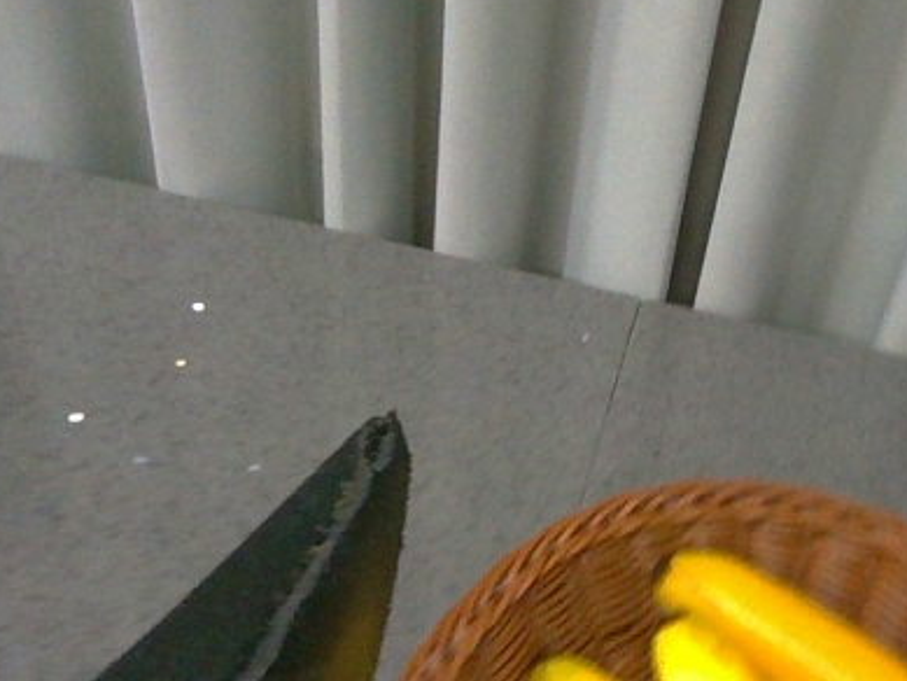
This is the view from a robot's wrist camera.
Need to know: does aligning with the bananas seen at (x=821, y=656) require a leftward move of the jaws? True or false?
false

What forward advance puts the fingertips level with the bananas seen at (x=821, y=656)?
About 13.5 cm along the axis.

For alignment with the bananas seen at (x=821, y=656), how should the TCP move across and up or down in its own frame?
You'd move 7.7 cm right and 23.2 cm down.

